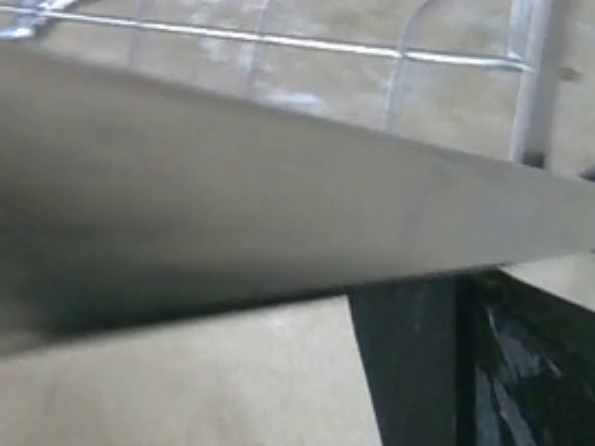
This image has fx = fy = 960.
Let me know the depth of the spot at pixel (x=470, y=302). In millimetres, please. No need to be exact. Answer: 111 mm
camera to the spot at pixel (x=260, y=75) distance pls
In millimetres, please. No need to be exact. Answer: 299 mm
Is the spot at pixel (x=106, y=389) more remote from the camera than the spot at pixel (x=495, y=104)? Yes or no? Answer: Yes
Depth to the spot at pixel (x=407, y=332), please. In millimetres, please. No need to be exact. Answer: 131 mm
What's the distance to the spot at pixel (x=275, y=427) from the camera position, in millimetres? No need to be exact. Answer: 300 mm
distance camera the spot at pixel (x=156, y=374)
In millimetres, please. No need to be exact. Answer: 316 mm
